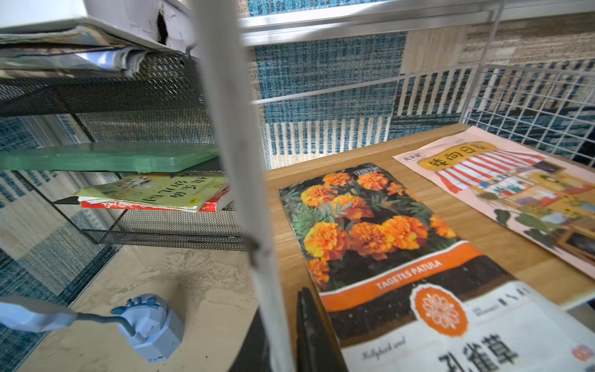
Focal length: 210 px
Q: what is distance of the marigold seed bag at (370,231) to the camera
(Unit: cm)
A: 14.5 centimeters
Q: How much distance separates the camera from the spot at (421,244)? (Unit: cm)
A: 13.3 centimeters
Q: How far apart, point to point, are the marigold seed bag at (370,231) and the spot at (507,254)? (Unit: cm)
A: 7.9 centimeters
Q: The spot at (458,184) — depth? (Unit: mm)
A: 180 millimeters
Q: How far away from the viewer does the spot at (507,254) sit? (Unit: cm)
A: 12.6 centimeters
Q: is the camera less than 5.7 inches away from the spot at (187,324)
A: no
